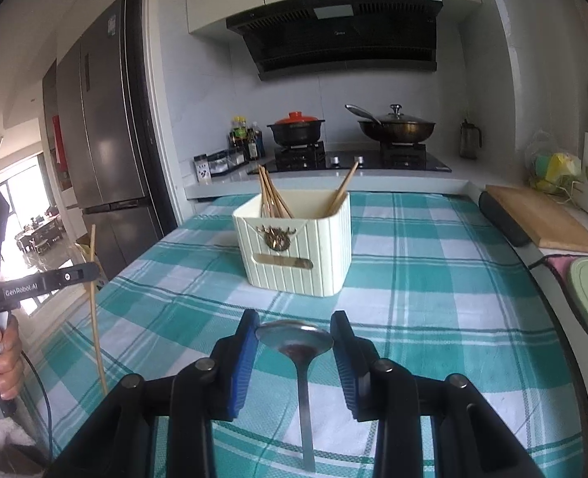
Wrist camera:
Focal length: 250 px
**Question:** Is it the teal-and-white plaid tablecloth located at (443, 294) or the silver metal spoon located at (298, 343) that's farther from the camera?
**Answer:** teal-and-white plaid tablecloth

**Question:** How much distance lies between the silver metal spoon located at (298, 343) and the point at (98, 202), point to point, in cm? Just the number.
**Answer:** 151

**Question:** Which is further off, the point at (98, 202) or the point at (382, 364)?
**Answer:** point at (98, 202)

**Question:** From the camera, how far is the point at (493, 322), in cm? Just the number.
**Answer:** 25

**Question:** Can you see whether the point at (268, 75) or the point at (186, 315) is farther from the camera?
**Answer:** point at (268, 75)

